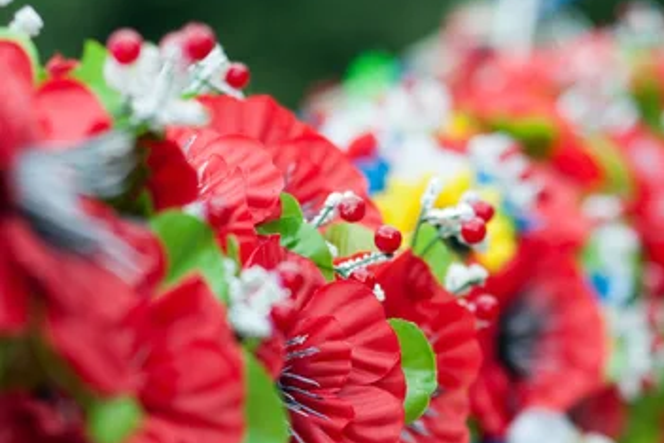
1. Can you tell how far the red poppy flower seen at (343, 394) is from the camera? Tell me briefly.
The distance between the lens and the red poppy flower seen at (343, 394) is 639 mm.
